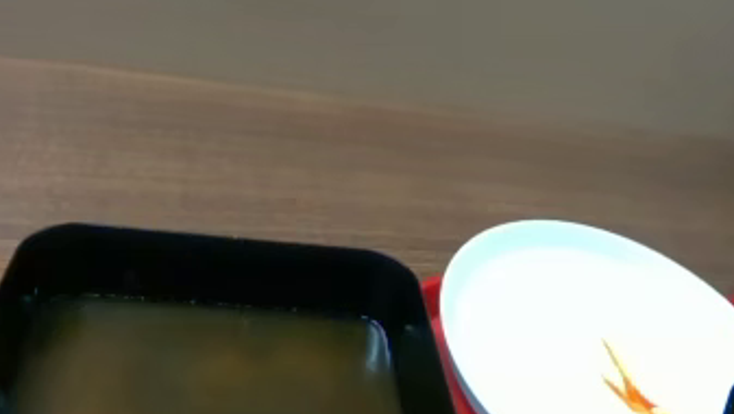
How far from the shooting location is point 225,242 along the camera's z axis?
1.135ft

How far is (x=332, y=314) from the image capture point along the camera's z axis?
1.223 feet

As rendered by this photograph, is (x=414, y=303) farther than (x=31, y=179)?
No

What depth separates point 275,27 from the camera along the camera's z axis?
59.4 centimetres

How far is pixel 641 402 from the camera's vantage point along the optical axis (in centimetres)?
35.5

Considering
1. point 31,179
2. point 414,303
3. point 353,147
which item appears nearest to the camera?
point 414,303

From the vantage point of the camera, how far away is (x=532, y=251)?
0.418 metres

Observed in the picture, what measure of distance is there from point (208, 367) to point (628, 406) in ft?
0.672

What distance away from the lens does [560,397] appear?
0.348 m

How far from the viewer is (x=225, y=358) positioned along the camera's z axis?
1.098ft

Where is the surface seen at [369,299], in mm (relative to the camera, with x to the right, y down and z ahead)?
(1, 48, 372)

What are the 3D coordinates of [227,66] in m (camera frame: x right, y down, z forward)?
(-0.121, -0.122, 0.607)

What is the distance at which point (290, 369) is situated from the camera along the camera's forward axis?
1.108 feet

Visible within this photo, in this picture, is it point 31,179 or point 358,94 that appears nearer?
point 31,179

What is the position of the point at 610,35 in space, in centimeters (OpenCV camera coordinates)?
(22.7, -15.9, 65.0)

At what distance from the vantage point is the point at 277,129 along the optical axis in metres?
0.554

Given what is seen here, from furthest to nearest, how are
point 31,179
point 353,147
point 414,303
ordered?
1. point 353,147
2. point 31,179
3. point 414,303

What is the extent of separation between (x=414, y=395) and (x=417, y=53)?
0.376m

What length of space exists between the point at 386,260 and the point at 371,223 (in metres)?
0.107

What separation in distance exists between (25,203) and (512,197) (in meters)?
0.334

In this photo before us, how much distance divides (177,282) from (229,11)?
0.305 m

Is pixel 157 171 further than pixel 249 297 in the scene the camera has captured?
Yes

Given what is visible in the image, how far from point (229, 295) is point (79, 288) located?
0.236ft
